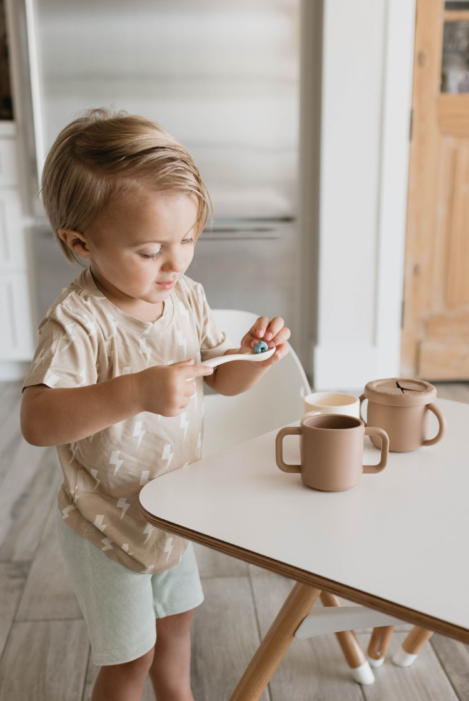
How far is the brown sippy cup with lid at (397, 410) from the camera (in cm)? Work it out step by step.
Edge pixels: (367, 415), (443, 415)
True span ~ 8.9 cm
Span in the image = 443 - 367 = 76 px
Focal length ~ 600 px
Depth = focal length * true span / span in the image = 600 * 8.9 / 76 = 70.3 cm
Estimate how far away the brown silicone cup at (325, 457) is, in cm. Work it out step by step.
Edge pixels: (275, 452), (388, 452)
True span ~ 11.2 cm
Span in the image = 388 - 275 = 113 px
Depth = focal length * true span / span in the image = 600 * 11.2 / 113 = 59.5 cm
